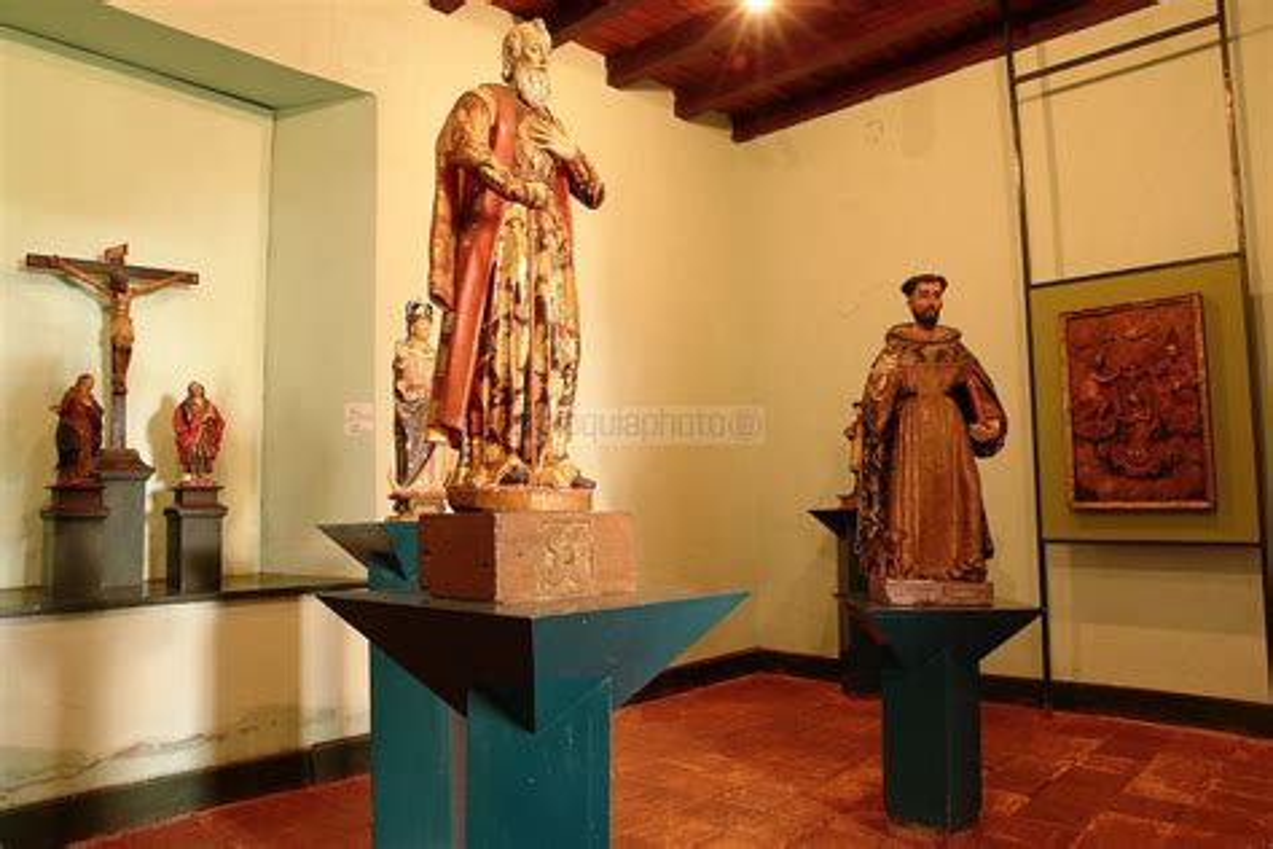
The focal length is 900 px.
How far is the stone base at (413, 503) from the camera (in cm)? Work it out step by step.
Edges: (390, 501), (446, 501)
Actual size ≈ 20.0 cm
Size in pixels = 446 − 390 = 56 px
Distance = focal length × actual size / size in pixels = 900 × 20.0 / 56 = 321.4 cm
